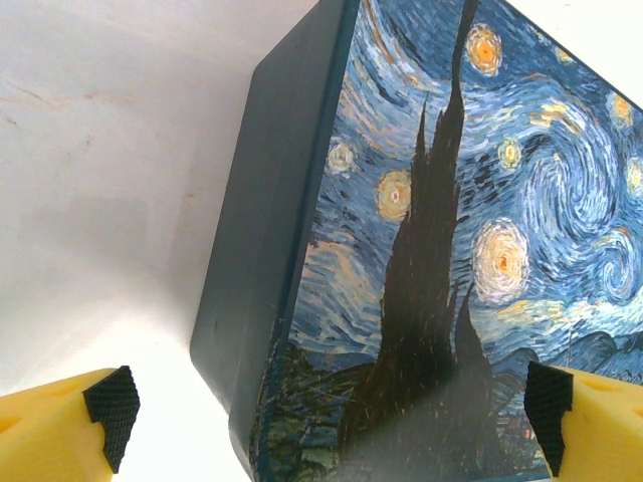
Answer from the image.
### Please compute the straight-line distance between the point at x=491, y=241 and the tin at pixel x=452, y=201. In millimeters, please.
18 mm.

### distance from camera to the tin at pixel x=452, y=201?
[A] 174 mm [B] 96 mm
B

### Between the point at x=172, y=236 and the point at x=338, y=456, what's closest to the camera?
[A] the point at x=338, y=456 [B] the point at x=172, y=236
A

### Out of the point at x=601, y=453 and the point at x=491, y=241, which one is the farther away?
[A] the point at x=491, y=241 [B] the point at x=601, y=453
A

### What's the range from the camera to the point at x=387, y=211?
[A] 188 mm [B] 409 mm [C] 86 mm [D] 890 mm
C

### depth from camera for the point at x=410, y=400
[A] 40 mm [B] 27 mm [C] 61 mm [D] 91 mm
D

